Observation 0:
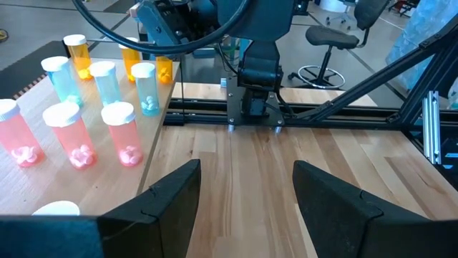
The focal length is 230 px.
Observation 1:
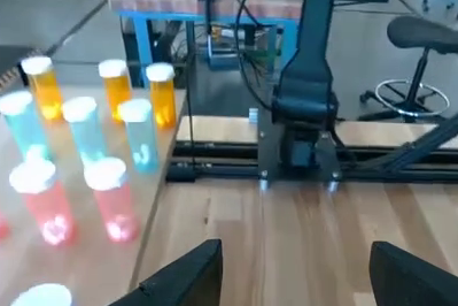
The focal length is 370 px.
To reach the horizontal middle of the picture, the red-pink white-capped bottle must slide right.
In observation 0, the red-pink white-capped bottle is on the left.
